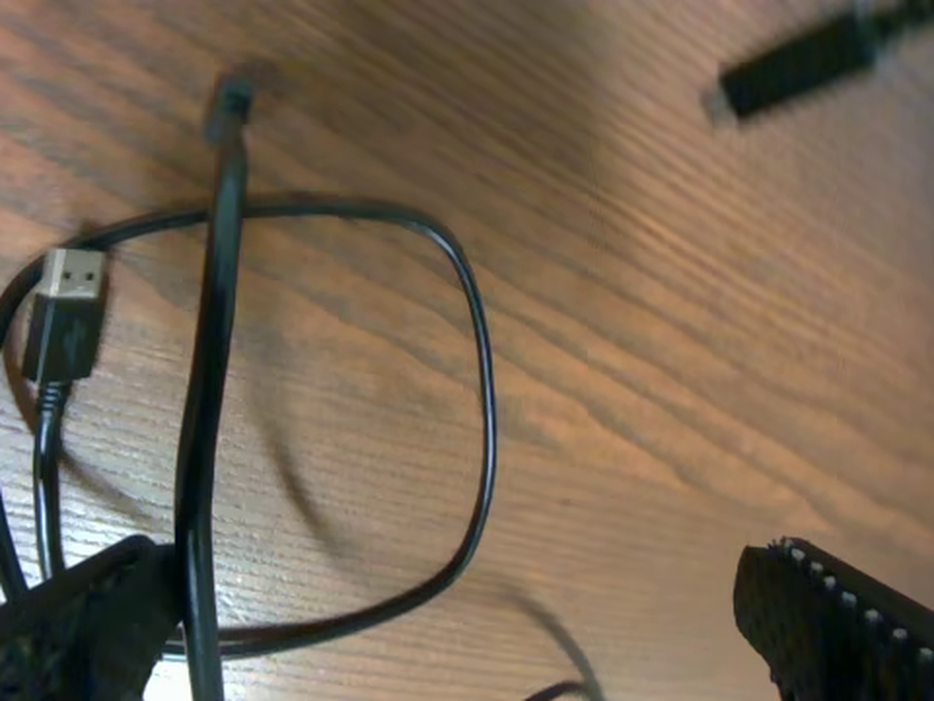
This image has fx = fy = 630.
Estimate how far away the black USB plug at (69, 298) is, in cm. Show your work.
Real span ≈ 3.4 cm
Edges: (55, 383), (78, 250)
Span in pixels = √((78 − 55)² + (383 − 250)²) = 135 px
Depth = focal length × real span ÷ span in pixels = 630 × 3.4 ÷ 135 = 15.9 cm
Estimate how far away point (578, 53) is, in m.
0.213
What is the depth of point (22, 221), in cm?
15.5
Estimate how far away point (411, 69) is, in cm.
19.0
